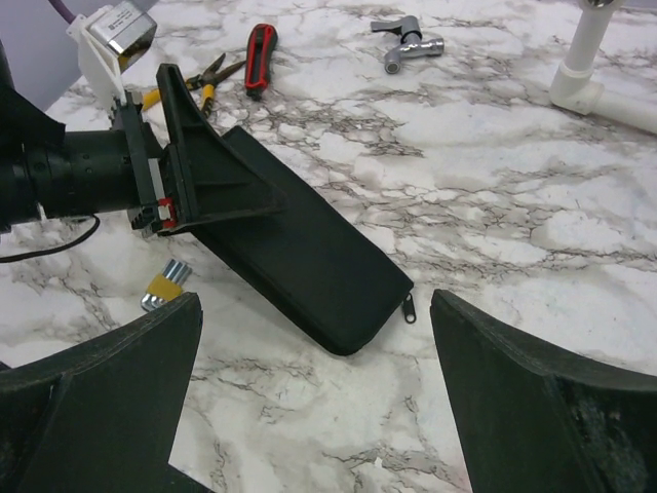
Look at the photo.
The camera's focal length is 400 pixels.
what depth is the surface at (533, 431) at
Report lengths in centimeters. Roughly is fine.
~7 centimeters
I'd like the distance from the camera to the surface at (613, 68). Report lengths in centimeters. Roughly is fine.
~48 centimeters
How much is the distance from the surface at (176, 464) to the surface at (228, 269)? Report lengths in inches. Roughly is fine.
~7 inches
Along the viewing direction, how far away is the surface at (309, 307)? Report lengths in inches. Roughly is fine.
~13 inches
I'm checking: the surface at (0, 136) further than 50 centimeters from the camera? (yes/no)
No
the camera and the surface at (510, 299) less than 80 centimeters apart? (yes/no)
Yes
